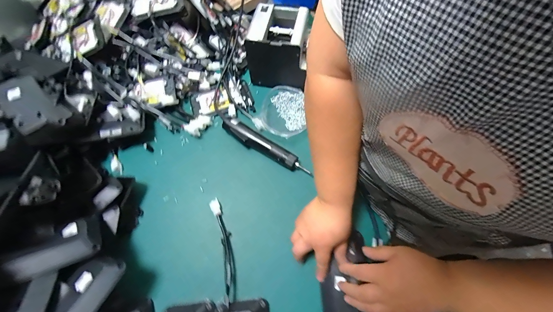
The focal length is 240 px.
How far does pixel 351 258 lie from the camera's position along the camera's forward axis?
43.8cm

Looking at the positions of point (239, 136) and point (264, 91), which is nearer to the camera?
point (239, 136)

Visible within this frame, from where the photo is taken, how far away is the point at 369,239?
0.46 metres

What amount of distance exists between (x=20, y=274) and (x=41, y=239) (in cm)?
5.0

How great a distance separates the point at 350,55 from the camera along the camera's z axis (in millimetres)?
246

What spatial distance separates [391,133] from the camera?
10.05 inches

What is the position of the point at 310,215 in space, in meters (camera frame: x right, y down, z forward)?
(0.059, 0.102, 0.404)

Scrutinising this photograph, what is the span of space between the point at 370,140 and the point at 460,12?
0.17 meters

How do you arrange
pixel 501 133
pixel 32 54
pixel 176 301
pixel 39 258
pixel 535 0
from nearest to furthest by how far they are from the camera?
1. pixel 535 0
2. pixel 501 133
3. pixel 39 258
4. pixel 176 301
5. pixel 32 54

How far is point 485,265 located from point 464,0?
303mm

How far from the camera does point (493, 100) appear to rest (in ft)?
0.53

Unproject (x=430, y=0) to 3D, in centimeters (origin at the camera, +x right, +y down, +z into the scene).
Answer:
(10.6, -10.7, 16.2)

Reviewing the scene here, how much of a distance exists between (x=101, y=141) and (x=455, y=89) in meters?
0.64

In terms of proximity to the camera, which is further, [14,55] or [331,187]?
[14,55]

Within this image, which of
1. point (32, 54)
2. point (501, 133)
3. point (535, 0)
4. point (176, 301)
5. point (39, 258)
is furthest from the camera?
point (32, 54)

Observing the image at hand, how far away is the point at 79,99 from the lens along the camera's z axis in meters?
0.54

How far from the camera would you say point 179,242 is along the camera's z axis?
1.643 ft

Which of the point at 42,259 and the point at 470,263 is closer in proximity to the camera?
the point at 470,263

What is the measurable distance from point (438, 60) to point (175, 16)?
64.6cm

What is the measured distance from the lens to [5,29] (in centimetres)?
93.6

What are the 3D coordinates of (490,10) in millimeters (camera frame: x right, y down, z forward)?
(128, -87, 142)

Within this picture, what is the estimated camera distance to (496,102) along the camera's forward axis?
160 mm

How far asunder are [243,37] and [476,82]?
63.8 centimetres
